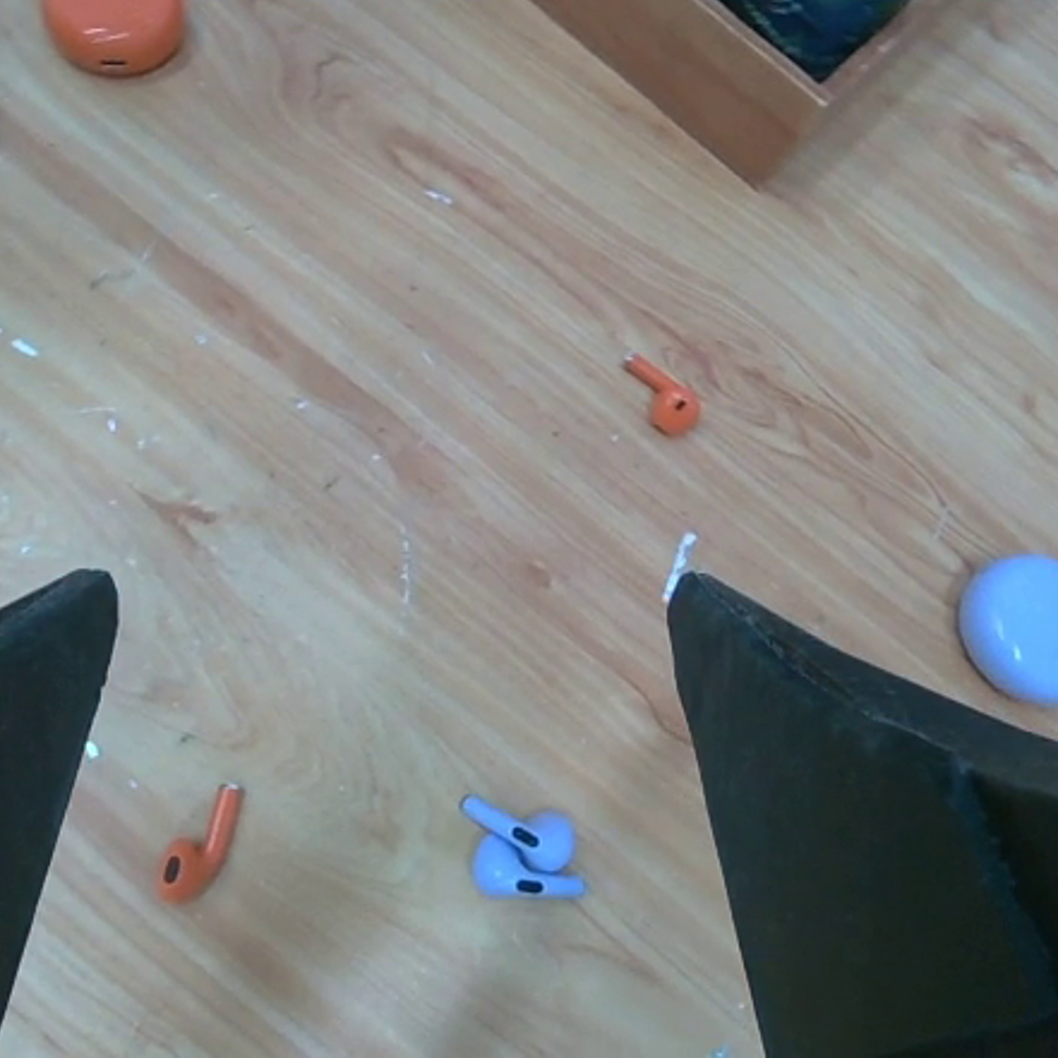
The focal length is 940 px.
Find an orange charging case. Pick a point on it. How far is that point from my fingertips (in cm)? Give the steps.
Where the fingertips would meet: pixel (388, 599), depth ≈ 14.9 cm
Orange charging case: pixel (113, 3), depth ≈ 32.1 cm
Forward = object depth - fingertip depth = 32.1 - 14.9 = 17.2 cm
Right of the fingertips ≈ -10.3 cm
Down from the fingertips ≈ -18.3 cm
Straight-line distance = √(forward² + right² + down²) = √(17.2² + (-10.3)² + (-18.3)²) = 27.1 cm
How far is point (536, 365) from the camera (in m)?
0.32
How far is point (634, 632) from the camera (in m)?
0.29
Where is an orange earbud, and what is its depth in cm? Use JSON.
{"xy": [188, 867], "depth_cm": 24.3}
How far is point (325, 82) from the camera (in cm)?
35.0
